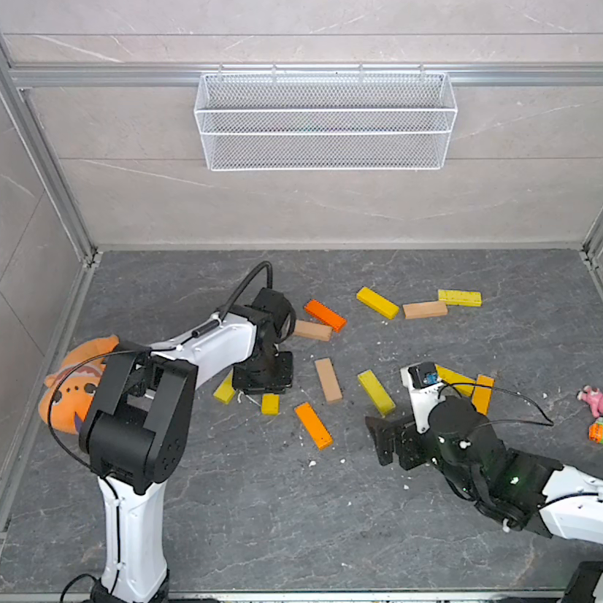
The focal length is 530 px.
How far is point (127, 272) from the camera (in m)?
1.20
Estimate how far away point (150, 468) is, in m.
0.53
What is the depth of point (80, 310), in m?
1.15
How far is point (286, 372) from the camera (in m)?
0.90
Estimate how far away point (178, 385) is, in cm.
53.7
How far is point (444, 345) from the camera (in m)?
1.07
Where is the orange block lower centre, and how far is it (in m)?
(317, 431), 0.937 m
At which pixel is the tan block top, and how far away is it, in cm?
(431, 307), 112.0 cm
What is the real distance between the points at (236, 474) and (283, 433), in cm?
10.5
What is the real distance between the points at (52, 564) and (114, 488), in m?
0.38
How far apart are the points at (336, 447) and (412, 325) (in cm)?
31.0
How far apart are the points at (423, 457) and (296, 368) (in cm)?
35.9
